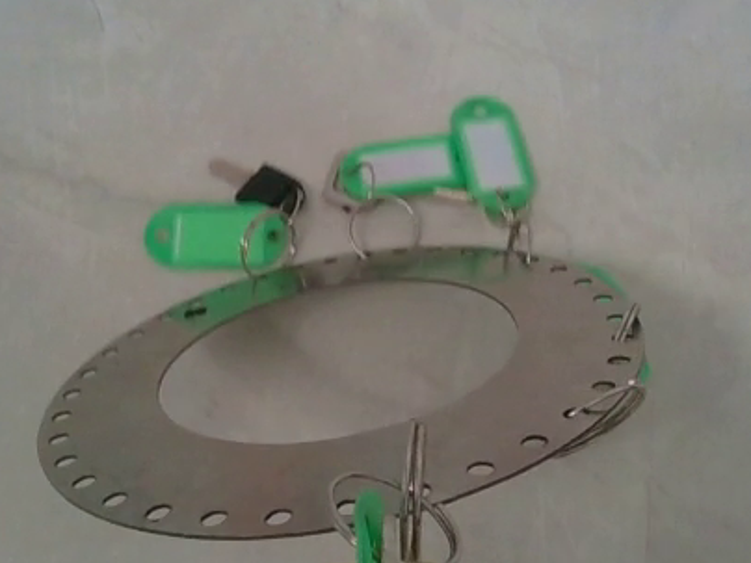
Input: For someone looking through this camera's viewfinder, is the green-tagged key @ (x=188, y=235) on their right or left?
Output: Left.
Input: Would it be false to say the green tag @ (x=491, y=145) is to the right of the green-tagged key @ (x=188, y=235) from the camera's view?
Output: No.
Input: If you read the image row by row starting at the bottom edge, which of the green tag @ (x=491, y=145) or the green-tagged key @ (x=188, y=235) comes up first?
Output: The green-tagged key.
